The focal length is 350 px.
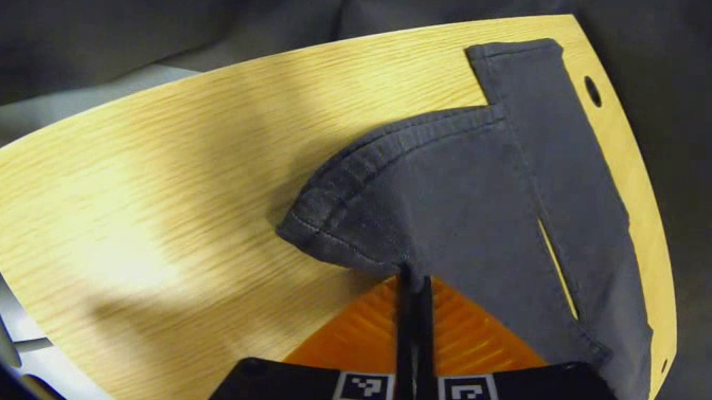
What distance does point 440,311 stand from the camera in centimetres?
11.2

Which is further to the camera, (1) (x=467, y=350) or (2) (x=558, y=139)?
(2) (x=558, y=139)

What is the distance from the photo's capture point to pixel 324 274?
0.553ft

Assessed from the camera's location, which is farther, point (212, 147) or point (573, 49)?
point (573, 49)

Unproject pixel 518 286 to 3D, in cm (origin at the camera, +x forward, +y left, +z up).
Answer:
(23.5, -12.1, -8.1)

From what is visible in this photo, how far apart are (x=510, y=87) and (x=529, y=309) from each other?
0.749 ft

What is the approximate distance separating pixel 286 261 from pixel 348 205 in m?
0.045

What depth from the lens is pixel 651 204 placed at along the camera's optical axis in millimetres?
505

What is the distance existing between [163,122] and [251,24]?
0.791 meters

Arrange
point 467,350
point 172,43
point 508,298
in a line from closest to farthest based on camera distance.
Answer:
point 467,350 → point 508,298 → point 172,43

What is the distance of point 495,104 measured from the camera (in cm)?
25.9

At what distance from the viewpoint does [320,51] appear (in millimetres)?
185

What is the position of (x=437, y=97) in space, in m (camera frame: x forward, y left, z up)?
(0.229, -0.058, 0.083)

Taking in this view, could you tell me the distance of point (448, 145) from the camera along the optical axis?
22.3 centimetres

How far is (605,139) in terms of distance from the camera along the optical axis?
1.308 feet

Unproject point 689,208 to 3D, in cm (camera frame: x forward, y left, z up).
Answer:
(46.8, -70.0, -7.0)

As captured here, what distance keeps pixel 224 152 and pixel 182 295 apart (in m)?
0.078

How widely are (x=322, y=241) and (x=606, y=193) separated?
38.9 centimetres

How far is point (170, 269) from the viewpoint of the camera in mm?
132

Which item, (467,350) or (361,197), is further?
(361,197)

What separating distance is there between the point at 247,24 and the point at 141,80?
349 mm

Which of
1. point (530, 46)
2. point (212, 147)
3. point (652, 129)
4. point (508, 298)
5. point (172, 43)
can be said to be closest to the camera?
point (212, 147)

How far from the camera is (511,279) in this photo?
23.2 centimetres
